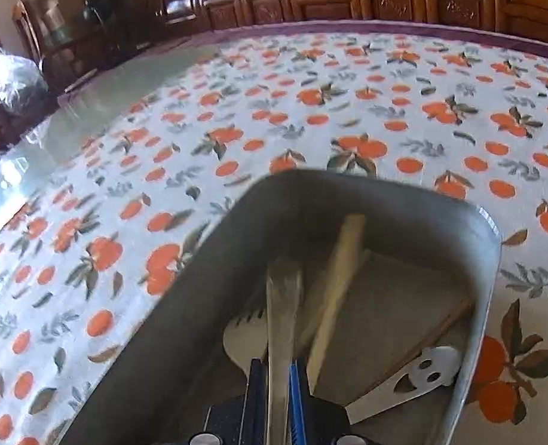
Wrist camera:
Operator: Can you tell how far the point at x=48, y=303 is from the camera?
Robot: 9.7 inches
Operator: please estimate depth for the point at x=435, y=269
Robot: 7.1 inches
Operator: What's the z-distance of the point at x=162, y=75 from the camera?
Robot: 24.6 inches
